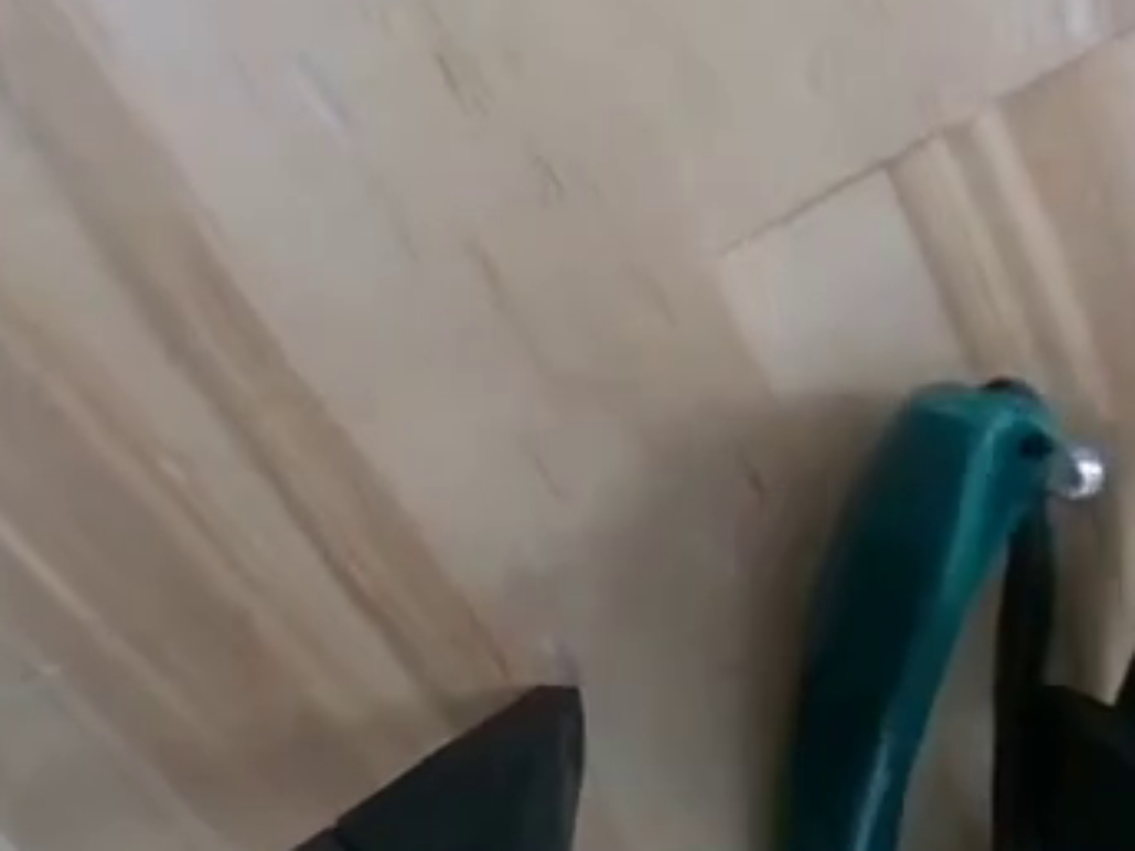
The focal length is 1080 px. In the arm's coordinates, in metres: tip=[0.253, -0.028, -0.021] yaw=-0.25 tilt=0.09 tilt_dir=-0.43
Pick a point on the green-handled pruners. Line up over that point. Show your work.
Green-handled pruners: at (885, 806)
Going straight down, the gripper lands at: (819, 722)
Gap right in the image ≈ 0.004 m
Gap up in the image ≈ -0.003 m
Image right, in the arm's axes = (cos(yaw), sin(yaw)) = (cos(-0.25), sin(-0.25)) = (0.969, -0.247)
Image up, in the arm's axes = (-sin(yaw), cos(yaw)) = (0.247, 0.969)
Move = gap right × image right + gap up × image up = 0.004 × (0.969, -0.247) + (-0.003) × (0.247, 0.969) = (0.003, -0.004) m
Goal = tip + move = (0.253, -0.028) + (0.003, -0.004) = (0.256, -0.032) m
Length of the move = √(0.003² + (-0.004)²) = 0.005 m
Lined up before the move (within 0.02 m)? 0.005 < 0.02, so yes
